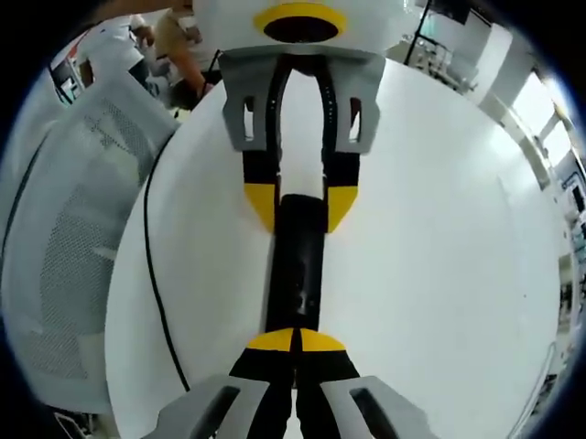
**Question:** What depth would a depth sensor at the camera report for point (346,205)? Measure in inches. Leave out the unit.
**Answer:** 5.1

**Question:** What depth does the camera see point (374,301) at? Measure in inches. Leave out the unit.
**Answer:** 5.7

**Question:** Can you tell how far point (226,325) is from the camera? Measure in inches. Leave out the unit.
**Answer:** 5.3

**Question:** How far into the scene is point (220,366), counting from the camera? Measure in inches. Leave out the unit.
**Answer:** 4.8

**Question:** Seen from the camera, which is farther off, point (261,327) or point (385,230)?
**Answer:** point (385,230)

